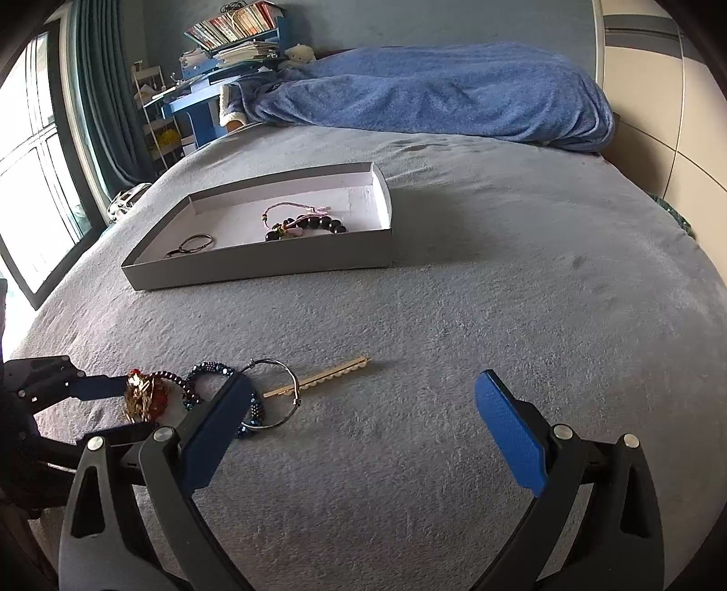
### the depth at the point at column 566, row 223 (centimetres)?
The camera is 28.5 centimetres from the point at column 566, row 223.

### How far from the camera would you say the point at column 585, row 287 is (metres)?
That's 0.201 metres.

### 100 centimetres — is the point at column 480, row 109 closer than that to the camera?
Yes.

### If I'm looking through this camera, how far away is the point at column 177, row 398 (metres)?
That's 0.158 metres.

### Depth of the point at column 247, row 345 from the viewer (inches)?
I'd say 7.4 inches.

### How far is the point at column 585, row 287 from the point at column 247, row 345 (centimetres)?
approx 29.9 centimetres

